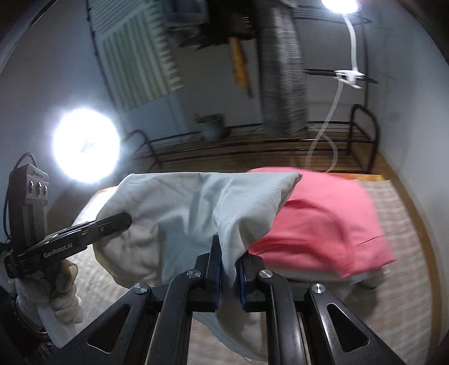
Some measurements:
In reality, the potted plant at (210, 126) is 132 mm wide.
The dark metal rack at (282, 150) lies at a distance from the pink garment at (322, 224) of about 956 mm.
The dark metal rack at (282, 150) lies at roughly 1085 mm from the camera.
Weighing the potted plant at (210, 126) against the pink garment at (322, 224) for camera distance, the nearer is the pink garment.
The depth of the round bright light at (86, 146) is 492 mm.
